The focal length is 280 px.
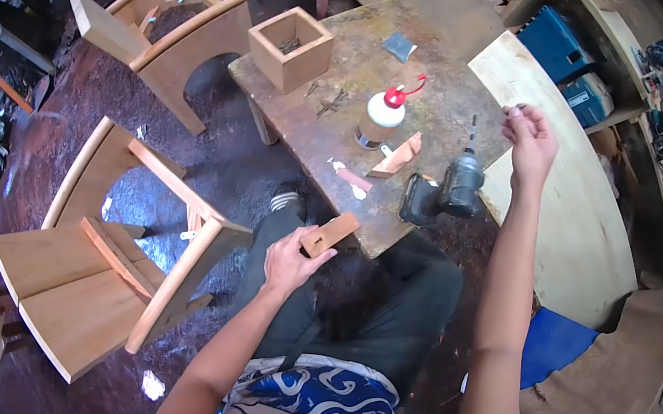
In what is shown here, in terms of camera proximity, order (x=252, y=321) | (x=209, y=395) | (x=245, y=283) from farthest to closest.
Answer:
(x=245, y=283) → (x=252, y=321) → (x=209, y=395)

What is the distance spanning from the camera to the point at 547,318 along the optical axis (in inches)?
42.96

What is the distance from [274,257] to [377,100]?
1.138 ft

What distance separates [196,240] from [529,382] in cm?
140.1

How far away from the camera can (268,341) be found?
1.608 feet

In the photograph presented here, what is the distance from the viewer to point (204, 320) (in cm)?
101.7

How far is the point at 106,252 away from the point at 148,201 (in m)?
0.525

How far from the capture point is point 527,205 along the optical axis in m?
0.305

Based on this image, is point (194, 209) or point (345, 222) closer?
point (345, 222)

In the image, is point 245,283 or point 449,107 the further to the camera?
point 449,107

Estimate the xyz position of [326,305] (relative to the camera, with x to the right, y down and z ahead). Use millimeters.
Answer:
(-19, 398, 1081)

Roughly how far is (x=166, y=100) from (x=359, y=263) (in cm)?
96.3

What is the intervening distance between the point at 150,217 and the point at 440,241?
4.280 ft

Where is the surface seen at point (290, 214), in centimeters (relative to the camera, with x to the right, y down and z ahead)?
(-8.7, 1.6, 59.6)

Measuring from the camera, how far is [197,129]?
110.4 centimetres

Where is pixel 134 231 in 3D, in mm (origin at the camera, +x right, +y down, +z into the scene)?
(-875, 84, 1023)

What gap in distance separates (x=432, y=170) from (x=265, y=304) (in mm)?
473

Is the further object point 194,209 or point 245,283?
point 194,209

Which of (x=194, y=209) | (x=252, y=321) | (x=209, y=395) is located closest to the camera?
(x=209, y=395)

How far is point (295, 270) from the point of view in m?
0.478

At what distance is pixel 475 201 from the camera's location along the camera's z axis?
0.400m

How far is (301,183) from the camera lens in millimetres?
1133

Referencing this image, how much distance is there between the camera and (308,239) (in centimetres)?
48.3
